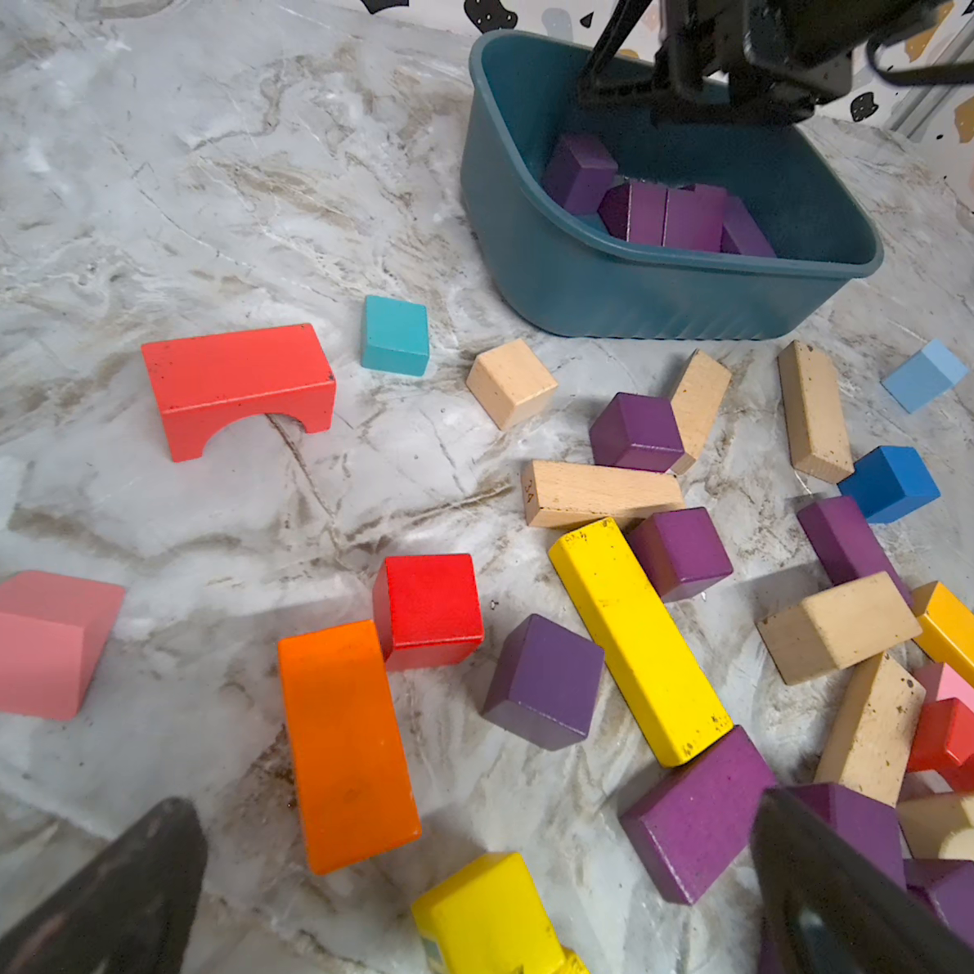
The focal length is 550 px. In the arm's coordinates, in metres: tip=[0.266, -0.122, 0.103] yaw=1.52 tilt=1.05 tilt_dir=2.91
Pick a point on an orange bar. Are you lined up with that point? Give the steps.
Orange bar: at (347, 747)
Spot straight below the gripper: (408, 832)
Error right in the image ≈ -0.018 m
Error up in the image ≈ 0.019 m
Image right, in the arm's axes = (cos(yaw), sin(yaw)) = (cos(1.52), sin(1.52)) = (0.051, 0.999)
Image up, in the arm's axes = (-sin(yaw), cos(yaw)) = (-0.999, 0.051)
Move = error right × image right + error up × image up = -0.018 × (0.051, 0.999) + 0.019 × (-0.999, 0.051) = (-0.020, -0.017) m
New position = tip + move = (0.266, -0.122) + (-0.020, -0.017) = (0.246, -0.139) m
Distance to move = √((-0.020)² + (-0.017)²) = 0.026 m
Lined up (within 0.02 m)? 0.026 ≥ 0.02, so no
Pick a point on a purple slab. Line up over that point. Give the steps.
Purple slab: at (695, 814)
Spot straight below the gripper: (408, 832)
Error right in the image ≈ 0.102 m
Error up in the image ≈ 0.007 m
Image right, in the arm's axes = (cos(yaw), sin(yaw)) = (cos(1.52), sin(1.52)) = (0.051, 0.999)
Image up, in the arm's axes = (-sin(yaw), cos(yaw)) = (-0.999, 0.051)
Move = error right × image right + error up × image up = 0.102 × (0.051, 0.999) + 0.007 × (-0.999, 0.051) = (-0.002, 0.102) m
New position = tip + move = (0.266, -0.122) + (-0.002, 0.102) = (0.264, -0.020) m
Distance to move = √((-0.002)² + 0.102²) = 0.102 m
Lined up before moving (within 0.02 m)? 0.102 ≥ 0.02, so no
